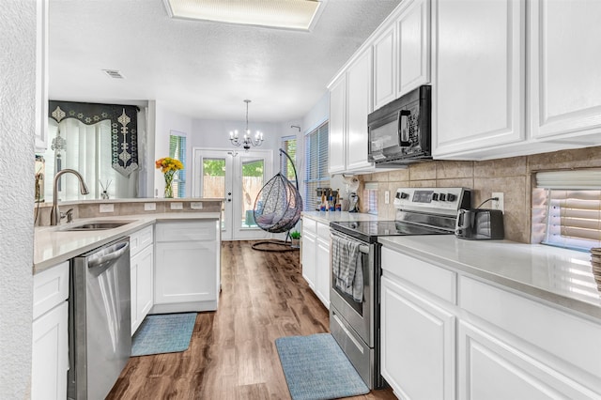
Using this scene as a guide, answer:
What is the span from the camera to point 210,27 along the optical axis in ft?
9.65

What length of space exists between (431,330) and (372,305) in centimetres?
49

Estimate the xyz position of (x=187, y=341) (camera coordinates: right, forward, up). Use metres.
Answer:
(-0.83, 2.44, -1.04)

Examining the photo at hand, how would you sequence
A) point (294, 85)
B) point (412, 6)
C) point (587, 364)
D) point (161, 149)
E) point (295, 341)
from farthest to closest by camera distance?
point (161, 149) → point (294, 85) → point (295, 341) → point (412, 6) → point (587, 364)

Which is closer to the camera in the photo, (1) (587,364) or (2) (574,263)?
(1) (587,364)

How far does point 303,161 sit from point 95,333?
16.9 feet

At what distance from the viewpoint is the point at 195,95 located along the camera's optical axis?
5.12m

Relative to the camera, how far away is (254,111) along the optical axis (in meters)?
6.07

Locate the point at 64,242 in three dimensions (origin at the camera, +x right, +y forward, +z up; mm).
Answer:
(-1181, 1659, -214)

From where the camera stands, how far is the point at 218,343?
243 centimetres

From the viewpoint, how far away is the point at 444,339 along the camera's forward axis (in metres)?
1.31

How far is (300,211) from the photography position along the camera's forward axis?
5746 mm

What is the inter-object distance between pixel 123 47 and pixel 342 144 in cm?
241

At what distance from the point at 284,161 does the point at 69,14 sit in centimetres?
471

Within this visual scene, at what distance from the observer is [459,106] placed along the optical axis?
1.63 metres

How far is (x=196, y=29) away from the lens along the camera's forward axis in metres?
2.97

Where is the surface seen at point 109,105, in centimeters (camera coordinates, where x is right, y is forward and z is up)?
(-318, 551, 157)

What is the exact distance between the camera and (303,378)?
196 centimetres

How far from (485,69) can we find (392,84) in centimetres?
84

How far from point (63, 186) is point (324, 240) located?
15.0 feet

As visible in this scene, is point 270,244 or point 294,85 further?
point 270,244

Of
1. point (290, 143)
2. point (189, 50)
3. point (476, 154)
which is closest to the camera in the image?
point (476, 154)

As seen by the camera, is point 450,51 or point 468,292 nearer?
point 468,292
